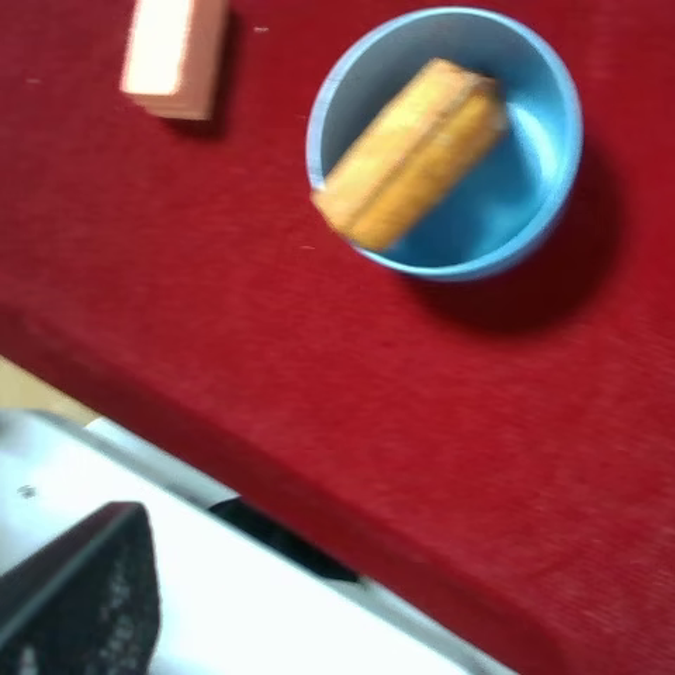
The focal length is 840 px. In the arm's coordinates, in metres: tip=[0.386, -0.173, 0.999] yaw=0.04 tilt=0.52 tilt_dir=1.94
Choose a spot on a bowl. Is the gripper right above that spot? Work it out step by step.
Bowl: at (498, 214)
Going straight down, the gripper lands at: (566, 467)
Offset right in the image ~ -0.029 m
Offset up in the image ~ 0.119 m
Image right, in the arm's axes = (cos(yaw), sin(yaw)) = (cos(0.04), sin(0.04)) = (0.999, 0.040)
Image up, in the arm's axes = (-sin(yaw), cos(yaw)) = (-0.040, 0.999)
Move = offset right * image right + offset up * image up = -0.029 * (0.999, 0.040) + 0.119 * (-0.040, 0.999) = (-0.034, 0.118) m
Goal = tip + move = (0.386, -0.173) + (-0.034, 0.118) = (0.352, -0.055) m
Length of the move = sqrt((-0.034)**2 + 0.118**2) = 0.123 m
Lined up (within 0.02 m)? 0.123 >= 0.02, so no
